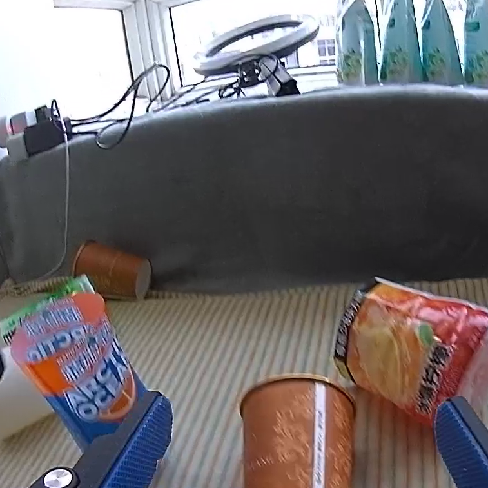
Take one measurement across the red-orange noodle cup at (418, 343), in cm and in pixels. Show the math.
Real size ≈ 7.4 cm
Endpoints: (395, 405), (436, 296)
Size in the image = √((436 − 395)² + (405 − 296)²) = 116 px
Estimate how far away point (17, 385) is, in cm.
25.8
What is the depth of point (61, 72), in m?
0.642
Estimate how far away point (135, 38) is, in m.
0.948
